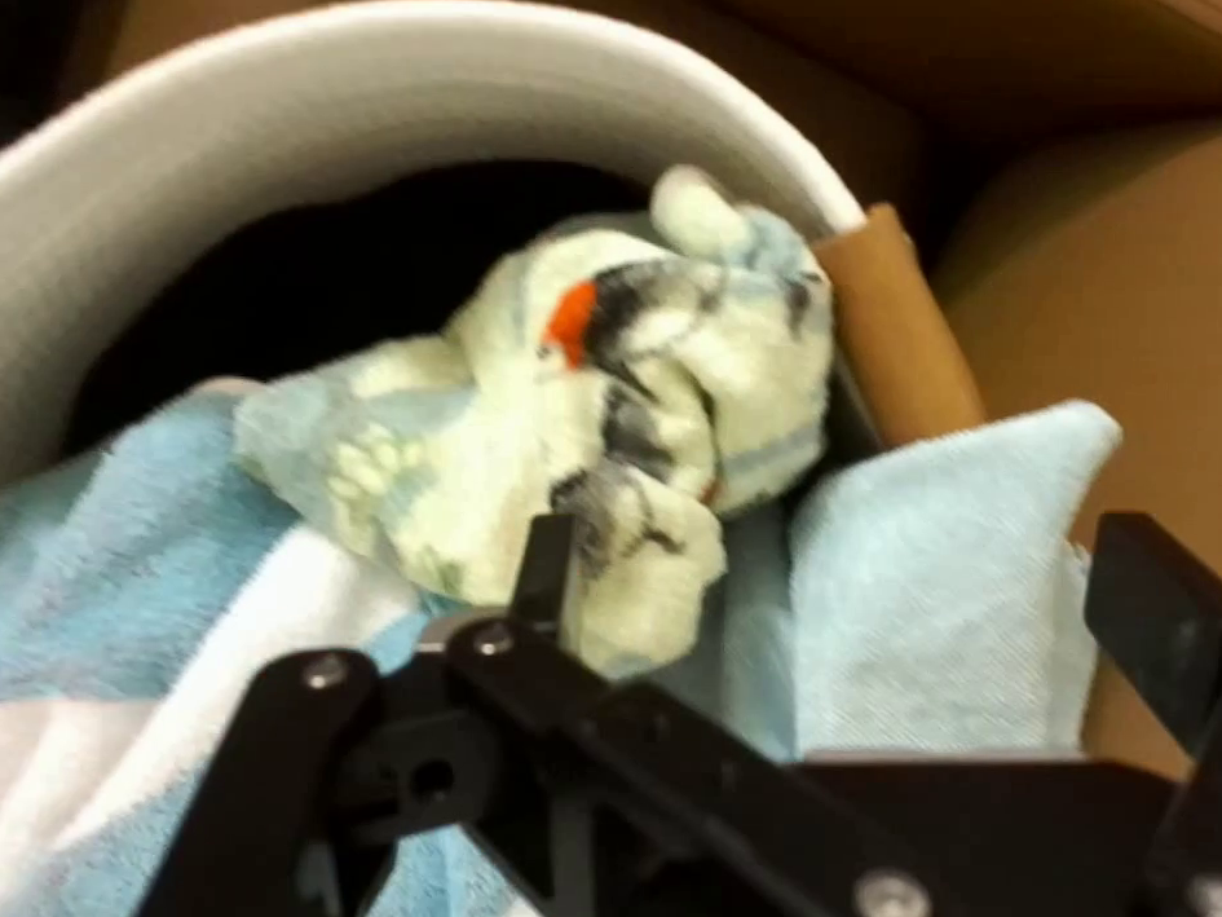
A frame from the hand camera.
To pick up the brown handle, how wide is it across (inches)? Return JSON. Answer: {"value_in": 1.1}
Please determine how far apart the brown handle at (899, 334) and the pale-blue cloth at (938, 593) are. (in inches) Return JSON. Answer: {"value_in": 2.8}
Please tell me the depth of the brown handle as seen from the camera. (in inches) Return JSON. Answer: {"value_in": 10.1}
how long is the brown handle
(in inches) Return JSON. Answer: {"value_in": 2.4}
